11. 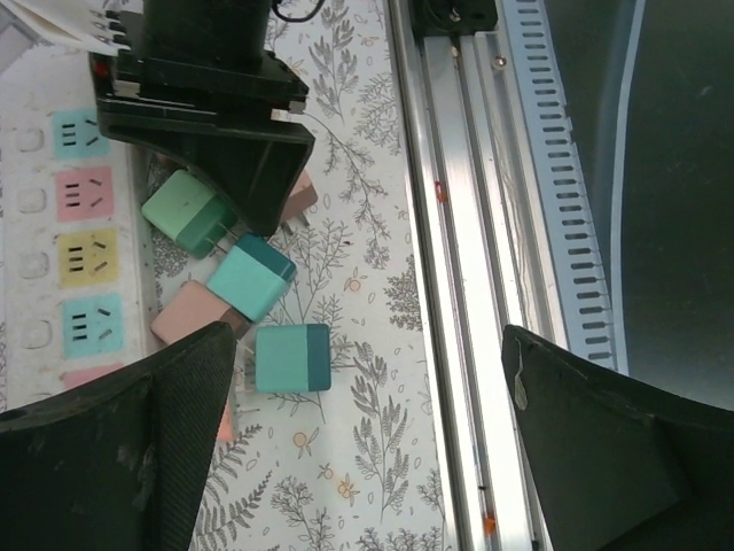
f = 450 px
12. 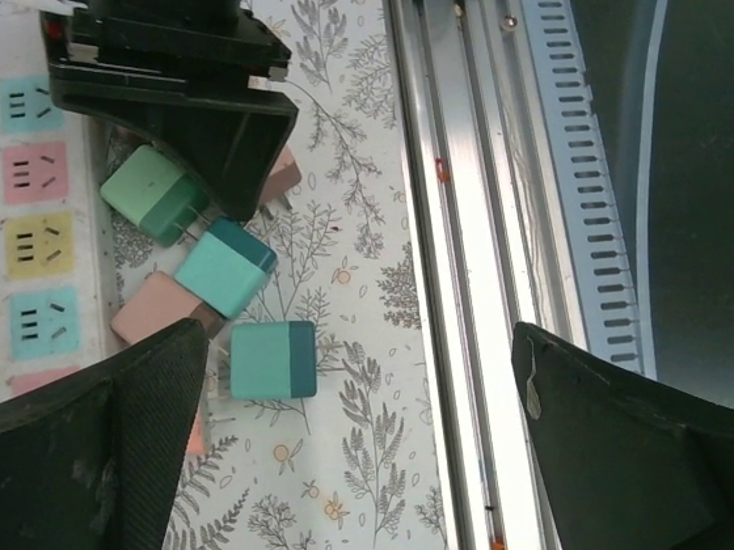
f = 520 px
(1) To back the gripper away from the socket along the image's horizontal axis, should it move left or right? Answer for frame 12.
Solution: right
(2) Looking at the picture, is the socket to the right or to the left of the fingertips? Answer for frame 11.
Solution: left
